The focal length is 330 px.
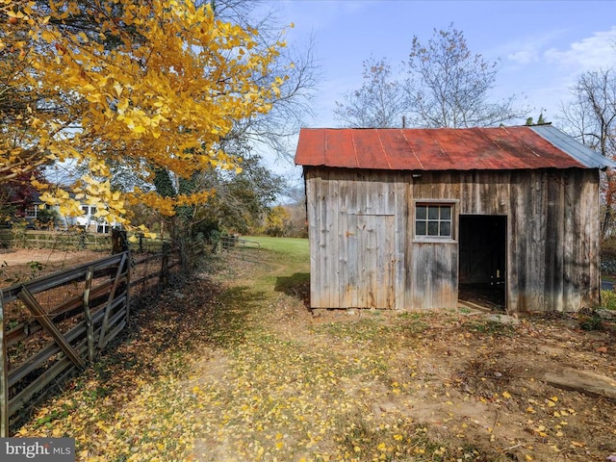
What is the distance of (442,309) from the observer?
8172mm

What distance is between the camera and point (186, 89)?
4.09 m

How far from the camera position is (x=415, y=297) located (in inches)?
324

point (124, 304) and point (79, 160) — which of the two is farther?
point (124, 304)

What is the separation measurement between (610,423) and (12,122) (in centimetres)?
911

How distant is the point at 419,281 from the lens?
823 cm

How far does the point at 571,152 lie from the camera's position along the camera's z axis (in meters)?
8.32

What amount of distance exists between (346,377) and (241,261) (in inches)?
517

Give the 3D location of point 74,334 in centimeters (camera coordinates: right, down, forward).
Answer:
(-335, 149, 480)

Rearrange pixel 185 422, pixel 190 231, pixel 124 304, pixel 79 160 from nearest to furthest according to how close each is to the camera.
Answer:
pixel 79 160
pixel 185 422
pixel 124 304
pixel 190 231

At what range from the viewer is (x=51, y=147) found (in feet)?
10.1

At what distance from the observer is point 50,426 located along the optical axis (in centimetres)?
372

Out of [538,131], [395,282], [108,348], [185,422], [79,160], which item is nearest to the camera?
[79,160]

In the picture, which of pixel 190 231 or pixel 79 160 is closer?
pixel 79 160

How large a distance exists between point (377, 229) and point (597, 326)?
4827mm

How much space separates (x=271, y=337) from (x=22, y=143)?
17.1 feet

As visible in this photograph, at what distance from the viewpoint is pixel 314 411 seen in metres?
4.18

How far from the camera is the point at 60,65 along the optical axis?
3514 mm

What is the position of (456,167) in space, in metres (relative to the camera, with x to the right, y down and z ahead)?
(3.55, -1.50, 7.98)

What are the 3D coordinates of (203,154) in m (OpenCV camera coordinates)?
(-1.42, -1.04, 4.55)

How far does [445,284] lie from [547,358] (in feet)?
9.67

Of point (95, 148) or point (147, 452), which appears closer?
point (147, 452)

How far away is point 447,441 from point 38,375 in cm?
498
